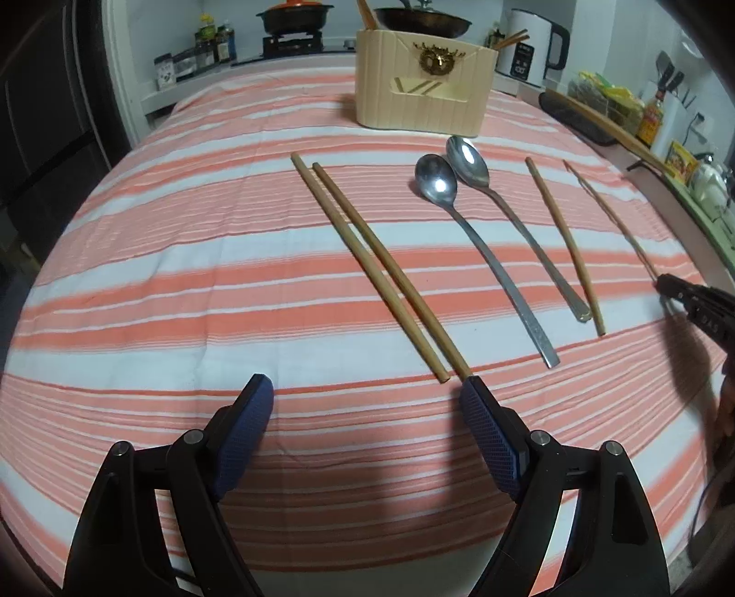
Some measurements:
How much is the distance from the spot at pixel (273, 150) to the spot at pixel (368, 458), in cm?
Straight line: 27.9 centimeters.
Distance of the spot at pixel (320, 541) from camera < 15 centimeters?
Yep
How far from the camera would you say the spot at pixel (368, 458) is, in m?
0.103 meters or so.
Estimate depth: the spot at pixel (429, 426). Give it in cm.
Maybe 11.1 centimeters.
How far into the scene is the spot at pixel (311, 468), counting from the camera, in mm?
Depth: 99 millimeters.
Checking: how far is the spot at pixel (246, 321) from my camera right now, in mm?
Roughly 138 millimeters.
